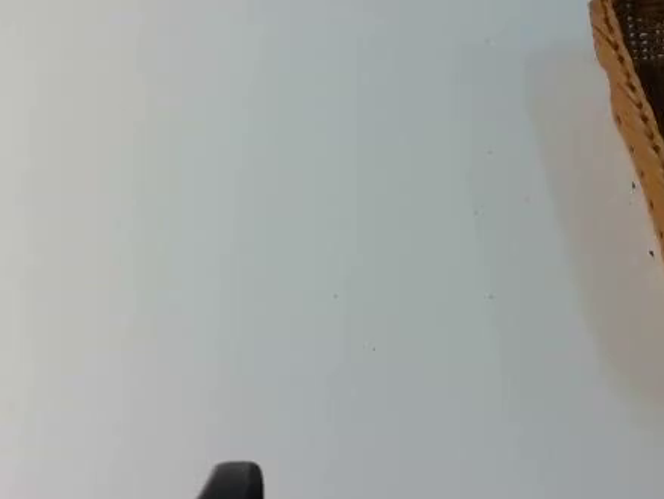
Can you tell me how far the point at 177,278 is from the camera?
50.9 centimetres

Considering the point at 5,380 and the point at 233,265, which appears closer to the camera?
the point at 5,380

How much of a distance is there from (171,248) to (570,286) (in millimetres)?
223

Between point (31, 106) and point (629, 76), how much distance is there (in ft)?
1.223

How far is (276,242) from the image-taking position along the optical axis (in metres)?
0.529

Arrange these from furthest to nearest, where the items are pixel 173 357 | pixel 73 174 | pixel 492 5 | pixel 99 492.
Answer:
pixel 492 5 → pixel 73 174 → pixel 173 357 → pixel 99 492

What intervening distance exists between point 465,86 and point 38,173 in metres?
0.282

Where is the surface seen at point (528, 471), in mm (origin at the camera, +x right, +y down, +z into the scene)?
(92, 104, 438)

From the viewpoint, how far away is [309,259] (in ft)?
1.710

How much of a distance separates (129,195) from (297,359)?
15.5 centimetres

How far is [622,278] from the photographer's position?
20.40 inches

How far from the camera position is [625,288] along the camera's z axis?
0.514 metres

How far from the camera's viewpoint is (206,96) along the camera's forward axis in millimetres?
614

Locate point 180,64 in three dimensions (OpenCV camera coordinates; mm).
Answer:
(-104, -127, 635)

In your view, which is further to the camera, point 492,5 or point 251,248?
point 492,5

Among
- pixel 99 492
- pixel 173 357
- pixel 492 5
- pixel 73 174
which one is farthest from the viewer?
pixel 492 5

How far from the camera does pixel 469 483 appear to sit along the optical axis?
433mm

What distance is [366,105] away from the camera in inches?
24.07

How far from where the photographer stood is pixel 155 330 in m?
0.485

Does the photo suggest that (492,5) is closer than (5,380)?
No

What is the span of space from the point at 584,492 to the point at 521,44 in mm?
343

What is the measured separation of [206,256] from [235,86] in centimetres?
15.1

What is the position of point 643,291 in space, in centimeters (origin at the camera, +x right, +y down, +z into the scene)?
(17.0, 2.3, 51.3)
